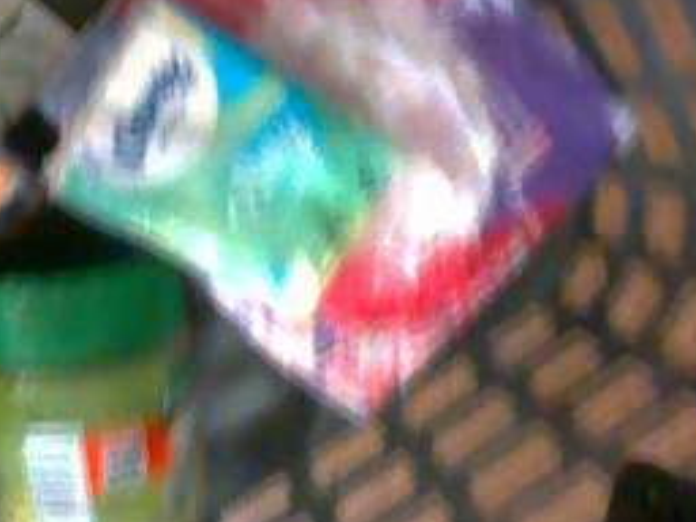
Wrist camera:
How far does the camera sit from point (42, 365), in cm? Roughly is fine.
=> ~23 centimetres.
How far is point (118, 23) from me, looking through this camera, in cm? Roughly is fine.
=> ~22 centimetres.
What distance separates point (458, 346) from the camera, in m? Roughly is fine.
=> ~0.31 metres.
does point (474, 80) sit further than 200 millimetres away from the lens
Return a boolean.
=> True
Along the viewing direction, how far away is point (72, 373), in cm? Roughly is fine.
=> ~23 centimetres.
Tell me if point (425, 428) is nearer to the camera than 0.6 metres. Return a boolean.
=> True
